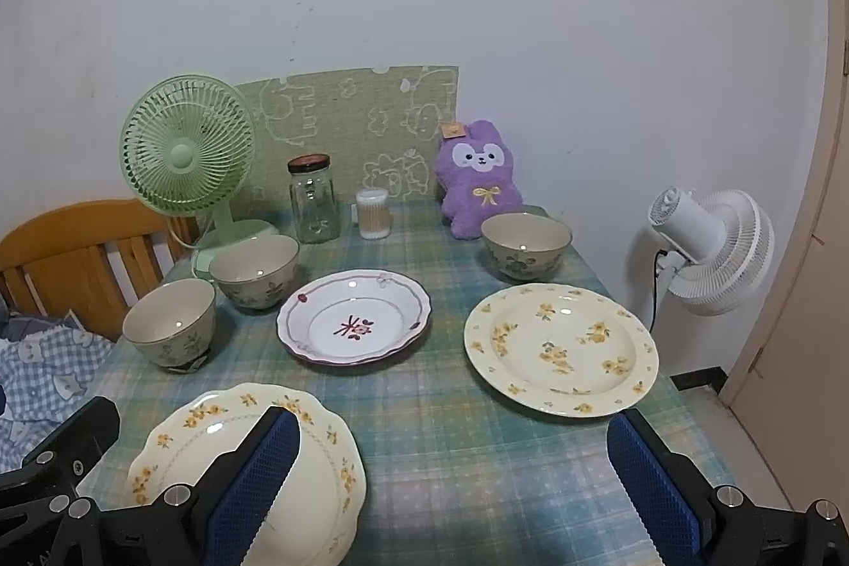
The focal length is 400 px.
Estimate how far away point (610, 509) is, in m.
0.268
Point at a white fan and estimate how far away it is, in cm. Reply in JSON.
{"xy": [720, 236], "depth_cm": 65.3}
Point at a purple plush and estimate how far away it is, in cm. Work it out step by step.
Location: (474, 163)
Opposite edges: (443, 187), (512, 171)
Span in pixels = √((512 - 443)² + (187 - 171)²) = 71 px
Physical span ≈ 12.0 cm
Depth = focal length × physical span / span in pixels = 400 × 12.0 / 71 = 67.6 cm
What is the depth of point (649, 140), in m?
0.734
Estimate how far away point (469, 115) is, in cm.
68.0
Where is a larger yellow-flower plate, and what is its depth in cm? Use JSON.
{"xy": [560, 349], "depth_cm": 42.2}
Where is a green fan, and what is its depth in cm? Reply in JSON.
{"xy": [190, 135], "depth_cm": 41.1}
